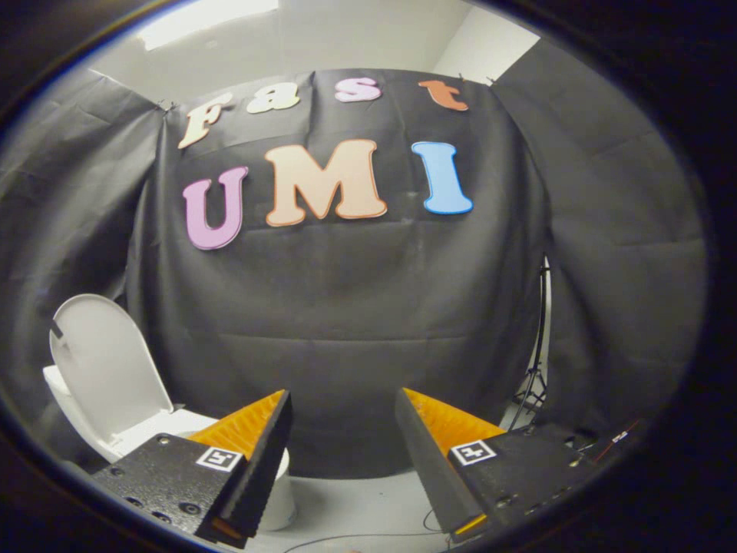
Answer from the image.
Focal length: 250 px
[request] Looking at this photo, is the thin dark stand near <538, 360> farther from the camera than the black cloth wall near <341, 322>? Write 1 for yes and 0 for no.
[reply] 1
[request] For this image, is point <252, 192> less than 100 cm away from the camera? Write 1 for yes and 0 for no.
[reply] 1
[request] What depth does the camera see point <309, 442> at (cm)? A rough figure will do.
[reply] 65 cm.
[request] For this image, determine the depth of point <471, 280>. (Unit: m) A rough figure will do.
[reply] 0.70 m.
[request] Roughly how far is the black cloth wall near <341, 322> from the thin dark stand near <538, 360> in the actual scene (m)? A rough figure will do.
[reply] 0.90 m.
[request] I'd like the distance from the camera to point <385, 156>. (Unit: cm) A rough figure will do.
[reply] 73 cm.
